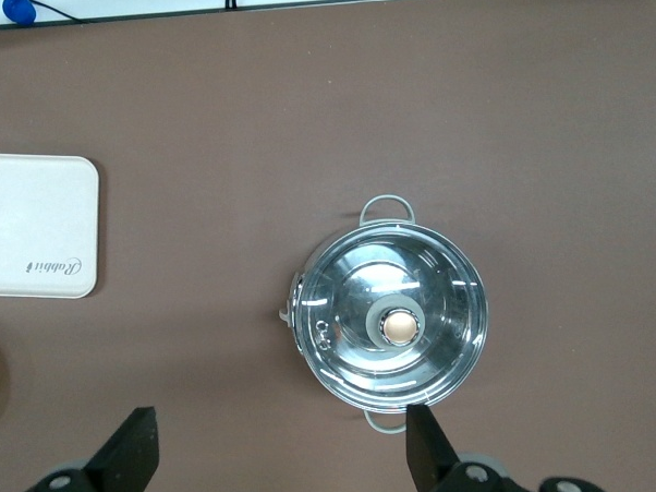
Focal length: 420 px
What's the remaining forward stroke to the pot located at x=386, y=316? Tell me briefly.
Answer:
Approx. 30.5 centimeters.
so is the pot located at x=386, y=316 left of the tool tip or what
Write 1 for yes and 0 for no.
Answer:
0
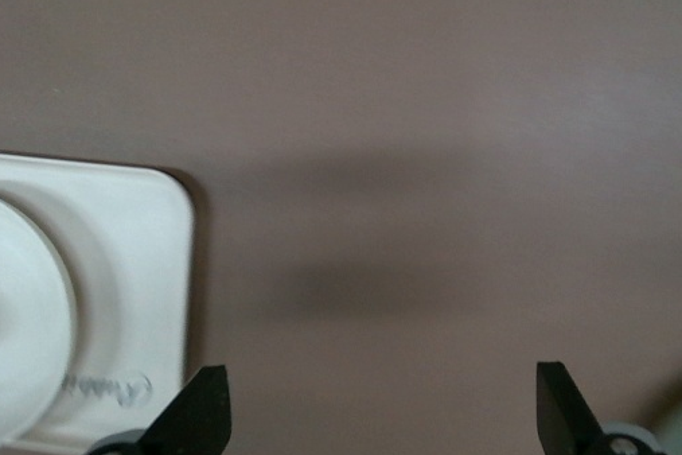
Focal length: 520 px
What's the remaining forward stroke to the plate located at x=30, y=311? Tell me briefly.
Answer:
Approx. 23.0 centimeters.
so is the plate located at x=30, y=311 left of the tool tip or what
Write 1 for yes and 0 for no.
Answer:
1
